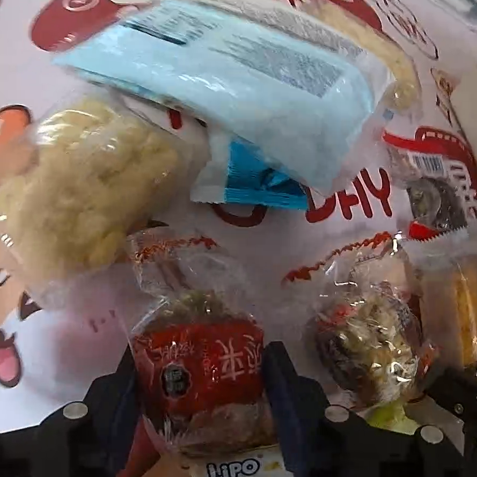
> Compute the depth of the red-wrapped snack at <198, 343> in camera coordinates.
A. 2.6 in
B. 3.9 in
B.
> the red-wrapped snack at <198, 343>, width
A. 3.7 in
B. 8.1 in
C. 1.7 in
C.
